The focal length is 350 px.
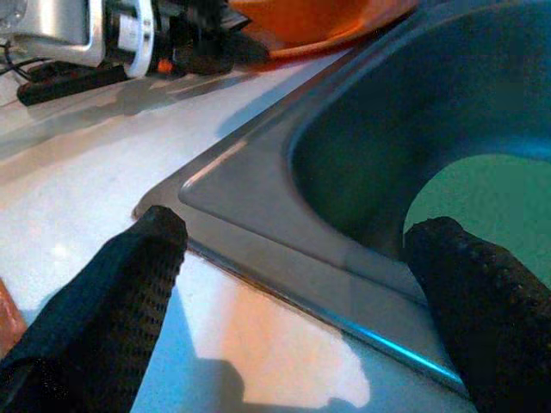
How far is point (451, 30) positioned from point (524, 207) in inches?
7.04

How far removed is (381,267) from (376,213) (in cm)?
22.1

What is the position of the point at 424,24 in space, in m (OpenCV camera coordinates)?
(0.142, -0.169, 0.323)

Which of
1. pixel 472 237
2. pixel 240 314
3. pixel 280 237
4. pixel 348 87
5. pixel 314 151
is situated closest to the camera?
pixel 472 237

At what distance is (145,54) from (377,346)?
0.915 ft

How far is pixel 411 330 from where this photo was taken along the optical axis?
97 millimetres

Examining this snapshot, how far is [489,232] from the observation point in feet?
0.996

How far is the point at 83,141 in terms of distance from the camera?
1.032ft

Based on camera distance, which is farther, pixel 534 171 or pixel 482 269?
pixel 534 171

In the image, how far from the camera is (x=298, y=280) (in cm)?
12.2

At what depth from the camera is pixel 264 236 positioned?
14.6 cm

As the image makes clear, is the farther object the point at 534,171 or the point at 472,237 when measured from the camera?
the point at 534,171

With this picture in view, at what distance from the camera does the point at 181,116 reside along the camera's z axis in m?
0.289

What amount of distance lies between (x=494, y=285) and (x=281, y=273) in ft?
0.241

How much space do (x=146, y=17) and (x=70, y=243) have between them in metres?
0.188

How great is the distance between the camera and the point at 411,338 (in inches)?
3.74

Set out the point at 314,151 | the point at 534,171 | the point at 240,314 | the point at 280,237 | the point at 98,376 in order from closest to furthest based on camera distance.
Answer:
the point at 98,376
the point at 240,314
the point at 280,237
the point at 314,151
the point at 534,171

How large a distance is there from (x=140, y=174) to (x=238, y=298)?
0.138 m

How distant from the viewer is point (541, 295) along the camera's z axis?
0.060m

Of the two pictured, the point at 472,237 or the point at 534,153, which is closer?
the point at 472,237

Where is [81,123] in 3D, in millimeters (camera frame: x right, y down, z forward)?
(-199, -82, 356)

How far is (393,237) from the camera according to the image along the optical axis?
329 millimetres

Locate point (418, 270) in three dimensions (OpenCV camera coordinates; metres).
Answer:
(0.039, 0.018, 0.092)
